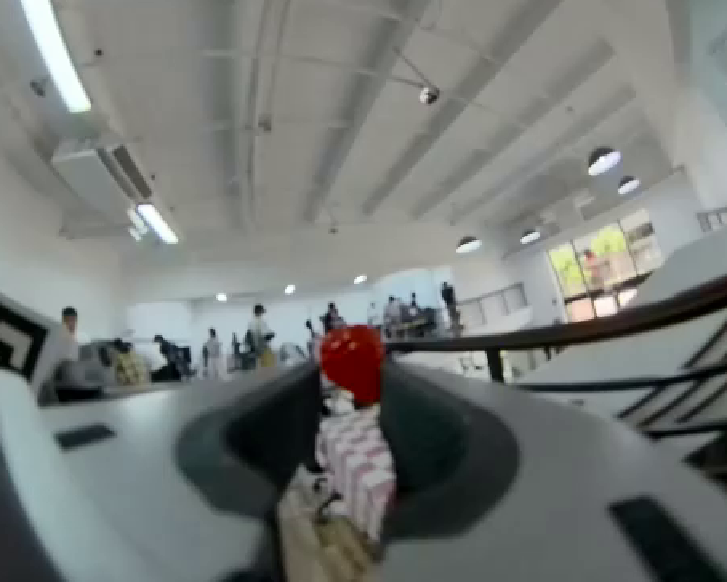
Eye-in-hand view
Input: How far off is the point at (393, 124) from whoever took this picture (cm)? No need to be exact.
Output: approx. 331 cm
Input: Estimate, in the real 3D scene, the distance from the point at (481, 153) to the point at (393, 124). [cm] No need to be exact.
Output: approx. 239 cm
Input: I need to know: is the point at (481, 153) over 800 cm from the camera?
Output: no
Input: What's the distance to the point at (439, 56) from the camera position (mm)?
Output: approx. 2146 mm
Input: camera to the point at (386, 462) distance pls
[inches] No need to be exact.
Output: approx. 29 in
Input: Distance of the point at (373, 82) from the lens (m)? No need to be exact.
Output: approx. 2.26 m
